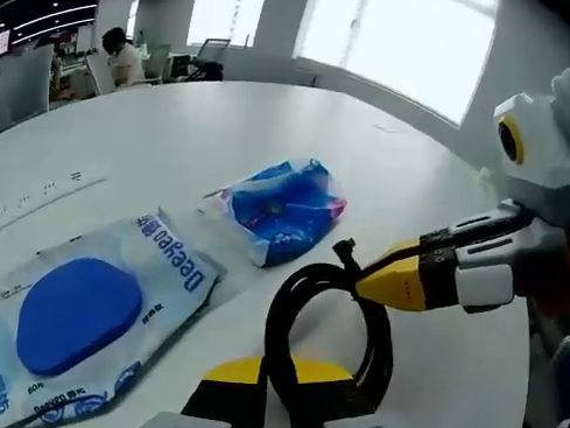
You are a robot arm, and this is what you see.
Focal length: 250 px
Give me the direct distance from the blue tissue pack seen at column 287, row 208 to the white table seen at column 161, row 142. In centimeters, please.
24.4 centimeters
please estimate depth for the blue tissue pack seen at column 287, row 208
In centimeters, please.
25.8 centimeters
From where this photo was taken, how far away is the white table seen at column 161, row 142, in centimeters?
34.8 centimeters
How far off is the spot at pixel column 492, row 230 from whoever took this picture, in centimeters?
11.7 centimeters
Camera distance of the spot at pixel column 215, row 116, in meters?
0.468 meters
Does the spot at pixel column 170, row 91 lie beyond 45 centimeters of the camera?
Yes
